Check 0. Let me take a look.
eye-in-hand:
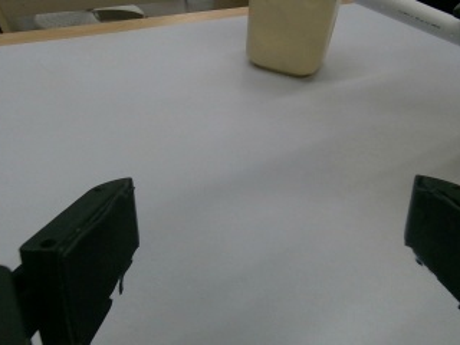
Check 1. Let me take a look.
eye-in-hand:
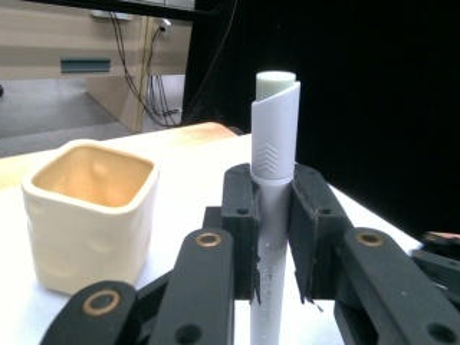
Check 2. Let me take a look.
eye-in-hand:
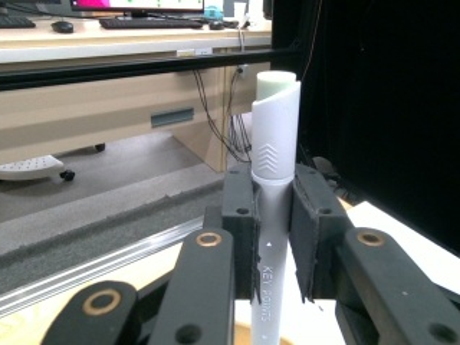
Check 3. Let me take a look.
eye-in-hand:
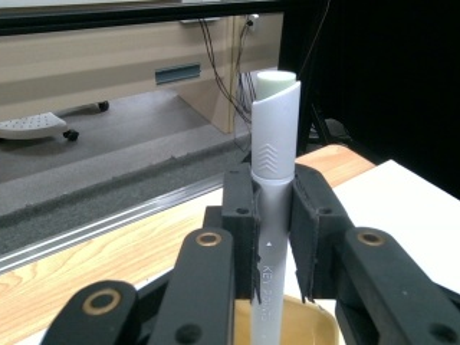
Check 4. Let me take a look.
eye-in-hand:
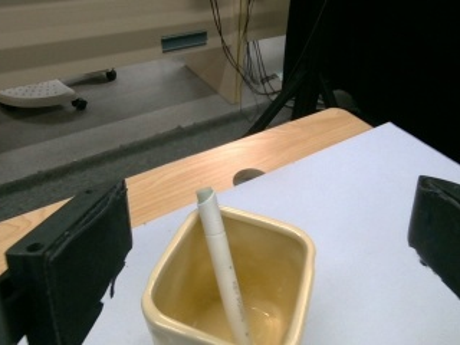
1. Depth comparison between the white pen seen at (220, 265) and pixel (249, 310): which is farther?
Pixel (249, 310) is further.
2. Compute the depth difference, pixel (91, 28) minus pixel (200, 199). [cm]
About 96cm further away.
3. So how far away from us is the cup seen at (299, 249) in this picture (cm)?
Looks like 19cm.
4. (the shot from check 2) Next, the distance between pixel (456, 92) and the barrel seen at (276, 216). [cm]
That's roughly 120cm.
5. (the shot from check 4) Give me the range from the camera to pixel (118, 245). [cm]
I'd estimate 8cm.
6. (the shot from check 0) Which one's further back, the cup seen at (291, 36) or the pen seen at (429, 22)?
The cup is more distant.
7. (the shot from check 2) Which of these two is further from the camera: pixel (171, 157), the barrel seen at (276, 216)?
Pixel (171, 157) is further.
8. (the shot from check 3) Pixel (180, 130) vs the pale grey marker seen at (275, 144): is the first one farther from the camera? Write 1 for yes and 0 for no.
1
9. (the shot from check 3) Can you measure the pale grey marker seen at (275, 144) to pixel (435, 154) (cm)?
Straight line: 131cm.
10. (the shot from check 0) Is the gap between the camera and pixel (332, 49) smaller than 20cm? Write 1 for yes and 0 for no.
0
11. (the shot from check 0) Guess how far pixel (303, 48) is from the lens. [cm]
Around 31cm.
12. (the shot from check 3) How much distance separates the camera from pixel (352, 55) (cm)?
That's 134cm.
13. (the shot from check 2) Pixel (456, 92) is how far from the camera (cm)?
Looks like 101cm.
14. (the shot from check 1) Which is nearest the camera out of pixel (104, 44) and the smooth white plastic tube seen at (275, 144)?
Should be the smooth white plastic tube seen at (275, 144).
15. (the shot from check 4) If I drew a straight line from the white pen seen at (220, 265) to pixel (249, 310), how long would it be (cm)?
Close to 9cm.
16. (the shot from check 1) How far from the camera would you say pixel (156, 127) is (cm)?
The camera is 183cm from pixel (156, 127).
